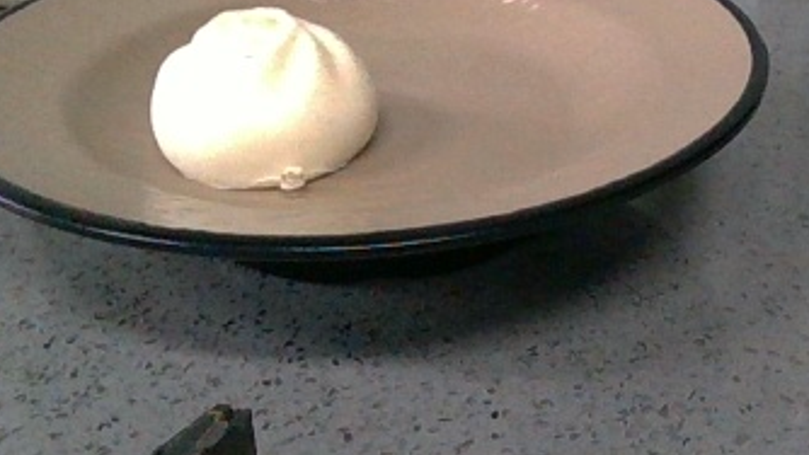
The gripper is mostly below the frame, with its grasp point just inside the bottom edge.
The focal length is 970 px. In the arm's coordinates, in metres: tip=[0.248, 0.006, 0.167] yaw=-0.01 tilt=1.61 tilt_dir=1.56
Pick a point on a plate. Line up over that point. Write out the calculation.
Plate: pixel (572, 64)
Going straight down, the gripper lands: below the image
Offset right in the image ≈ 0.000 m
Offset up in the image ≈ 0.217 m
Image right, in the arm's axes = (cos(yaw), sin(yaw)) = (cos(-0.01), sin(-0.01)) = (1.000, -0.010)
Image up, in the arm's axes = (-sin(yaw), cos(yaw)) = (0.010, 1.000)
Move = offset right · image right + offset up · image up = 0.000 · (1.000, -0.010) + 0.217 · (0.010, 1.000) = (0.002, 0.217) m
New position = tip + move = (0.248, 0.006) + (0.002, 0.217) = (0.250, 0.223) m
Distance to move = √(0.002² + 0.217²) = 0.217 m
Lined up before the move (within 0.02 m)? 0.217 ≥ 0.02, so no
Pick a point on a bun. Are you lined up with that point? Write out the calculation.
Bun: pixel (262, 100)
Going straight down, the gripper lands: below the image
Offset right in the image ≈ -0.076 m
Offset up in the image ≈ 0.139 m
Image right, in the arm's axes = (cos(yaw), sin(yaw)) = (cos(-0.01), sin(-0.01)) = (1.000, -0.010)
Image up, in the arm's axes = (-sin(yaw), cos(yaw)) = (0.010, 1.000)
Move = offset right · image right + offset up · image up = -0.076 · (1.000, -0.010) + 0.139 · (0.010, 1.000) = (-0.075, 0.140) m
New position = tip + move = (0.248, 0.006) + (-0.075, 0.140) = (0.173, 0.146) m
Distance to move = √((-0.075)² + 0.140²) = 0.159 m
Lined up (within 0.02 m)? 0.159 ≥ 0.02, so no
